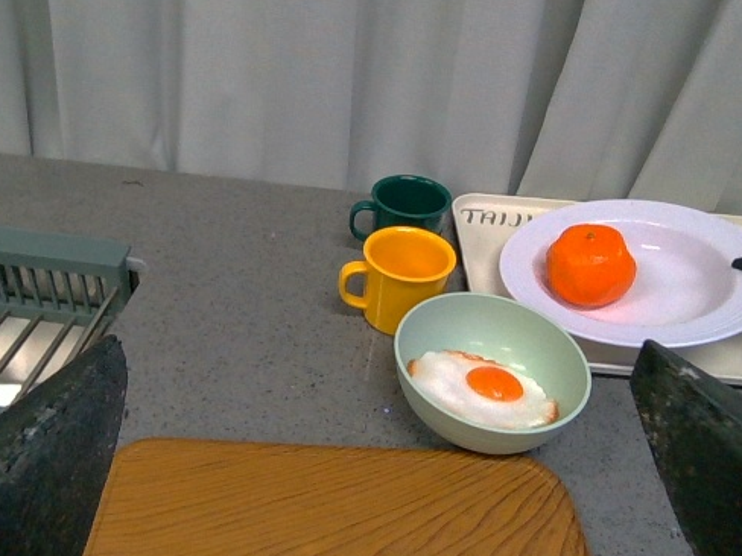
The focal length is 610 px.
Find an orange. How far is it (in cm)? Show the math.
Position in the image: (590, 268)
Edges: (591, 224), (591, 307)
Apparent size = 307 - 224 = 83 px
Actual size ≈ 7.7 cm
Depth = focal length × actual size / apparent size = 610 × 7.7 / 83 = 56.6 cm
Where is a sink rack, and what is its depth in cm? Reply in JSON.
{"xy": [12, 303], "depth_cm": 62.2}
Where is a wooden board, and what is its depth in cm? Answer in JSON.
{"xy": [202, 520], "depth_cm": 35.0}
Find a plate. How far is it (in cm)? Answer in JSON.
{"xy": [686, 300], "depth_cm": 54.7}
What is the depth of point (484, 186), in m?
0.69
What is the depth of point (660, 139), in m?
0.62
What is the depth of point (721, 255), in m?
0.55
